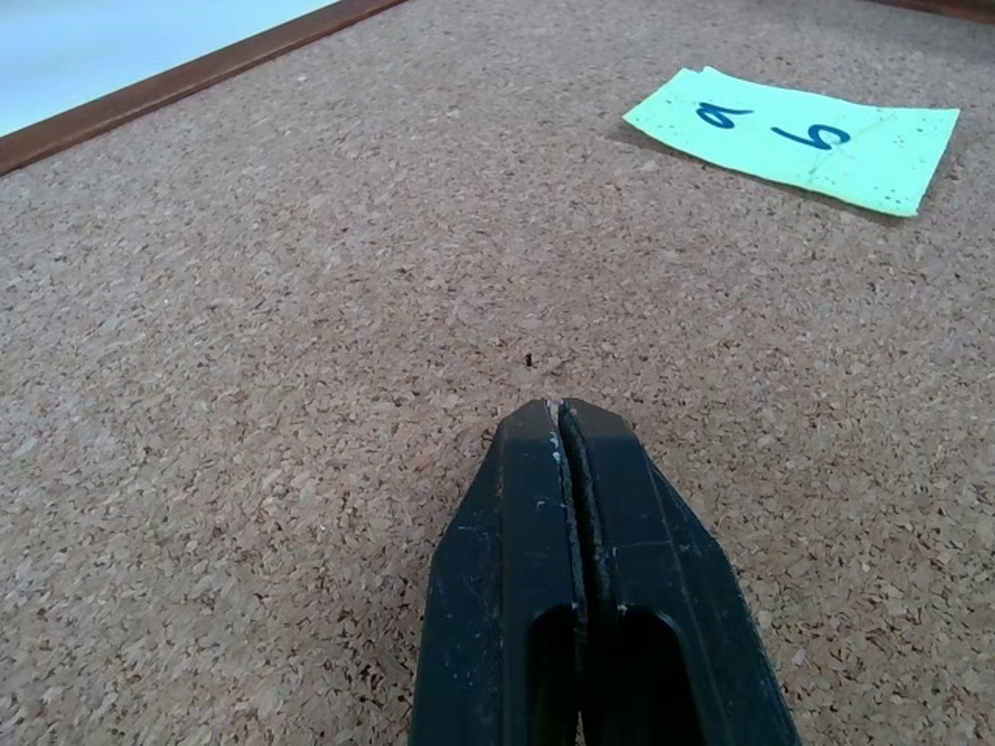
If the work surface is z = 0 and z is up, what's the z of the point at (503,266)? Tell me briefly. Its height is 0.0 centimetres.
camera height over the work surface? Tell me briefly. It's 9.3 centimetres up.
